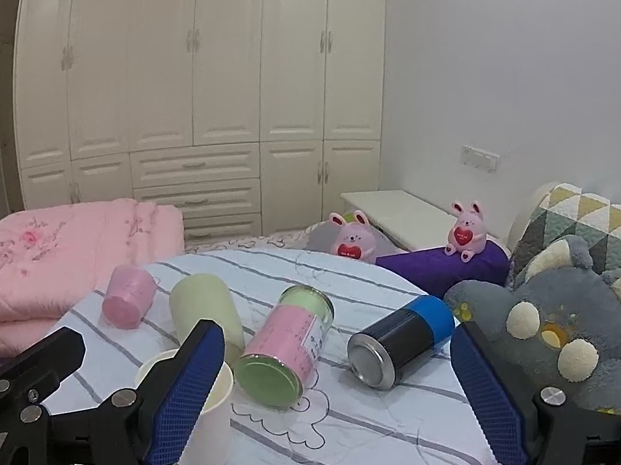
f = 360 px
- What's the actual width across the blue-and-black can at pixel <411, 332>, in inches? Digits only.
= 2.1
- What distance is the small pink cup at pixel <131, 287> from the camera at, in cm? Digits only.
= 40.0
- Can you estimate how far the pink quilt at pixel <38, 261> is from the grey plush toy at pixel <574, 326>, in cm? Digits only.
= 146.6
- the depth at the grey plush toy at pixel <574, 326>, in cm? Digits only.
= 63.3
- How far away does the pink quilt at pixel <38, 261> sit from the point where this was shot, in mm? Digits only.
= 829
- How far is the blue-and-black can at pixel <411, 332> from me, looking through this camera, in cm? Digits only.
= 33.8
